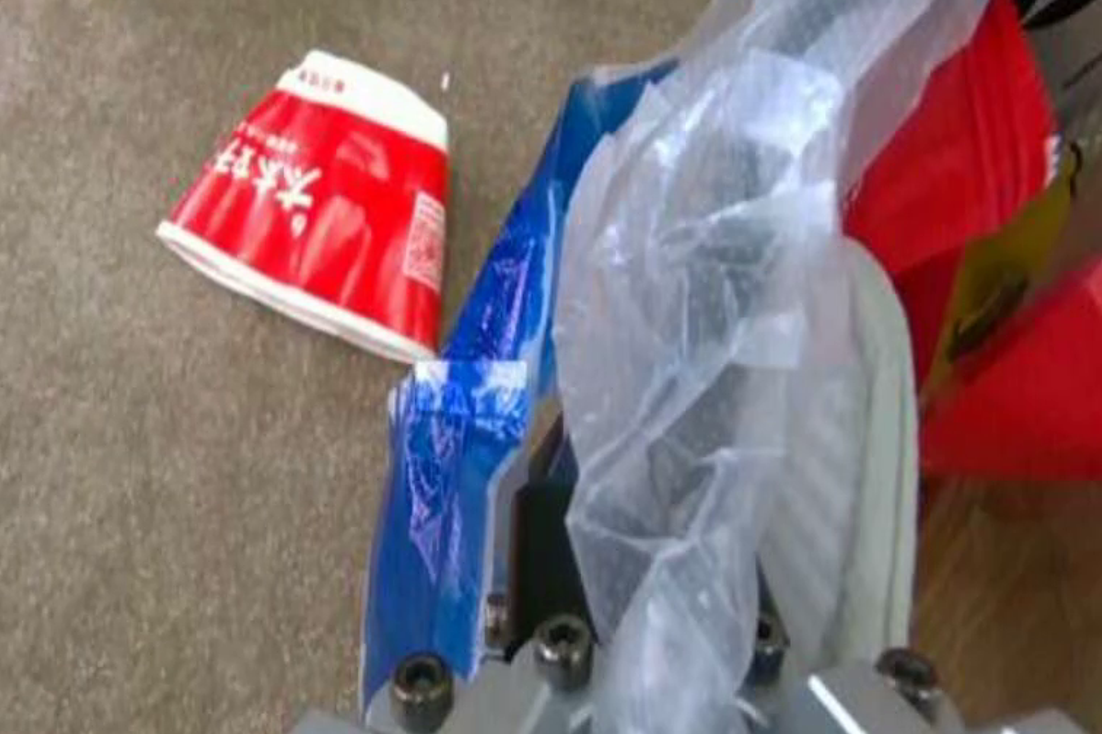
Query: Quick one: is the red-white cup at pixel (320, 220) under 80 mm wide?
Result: No
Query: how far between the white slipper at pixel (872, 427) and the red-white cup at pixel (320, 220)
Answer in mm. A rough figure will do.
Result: 336 mm
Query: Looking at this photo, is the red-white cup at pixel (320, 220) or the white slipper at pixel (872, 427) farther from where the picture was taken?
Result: The red-white cup
